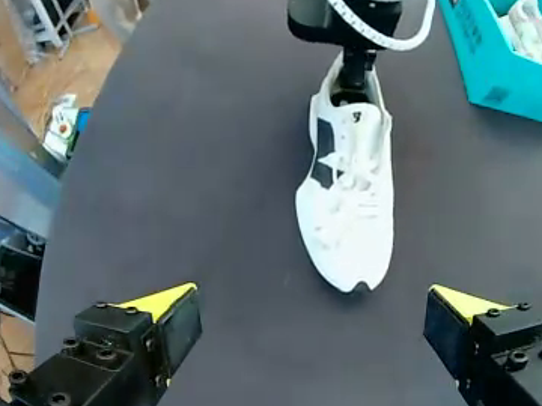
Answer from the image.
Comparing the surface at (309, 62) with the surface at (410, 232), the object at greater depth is the surface at (309, 62).
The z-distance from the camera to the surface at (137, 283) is 0.369 m.
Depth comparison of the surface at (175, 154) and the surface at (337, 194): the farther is the surface at (175, 154).
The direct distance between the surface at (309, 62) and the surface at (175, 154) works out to 0.260 m.
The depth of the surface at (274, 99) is 0.454 m.
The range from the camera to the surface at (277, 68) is 0.476 m.
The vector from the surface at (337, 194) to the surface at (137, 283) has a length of 0.268 m.
